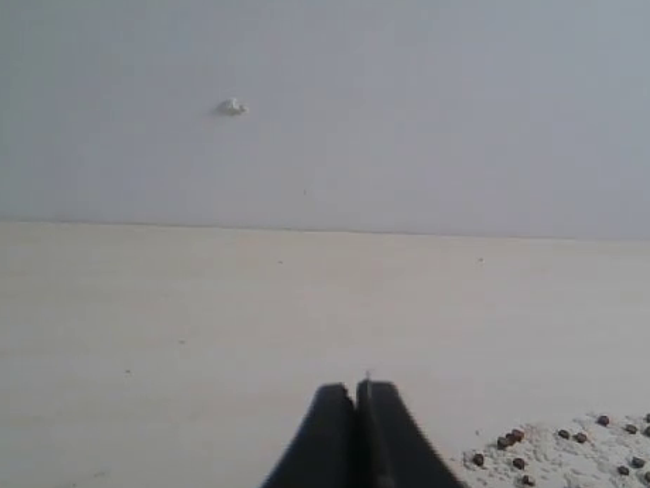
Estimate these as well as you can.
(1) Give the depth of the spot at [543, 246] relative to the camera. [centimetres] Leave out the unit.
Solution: 79.2
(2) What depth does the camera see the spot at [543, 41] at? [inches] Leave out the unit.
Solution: 26.6
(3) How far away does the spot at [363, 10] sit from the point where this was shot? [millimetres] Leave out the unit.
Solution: 616
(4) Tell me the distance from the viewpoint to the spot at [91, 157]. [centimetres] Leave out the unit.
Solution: 62.7
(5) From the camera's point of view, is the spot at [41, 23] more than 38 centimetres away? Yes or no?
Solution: yes
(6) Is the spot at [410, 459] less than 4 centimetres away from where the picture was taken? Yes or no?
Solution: no
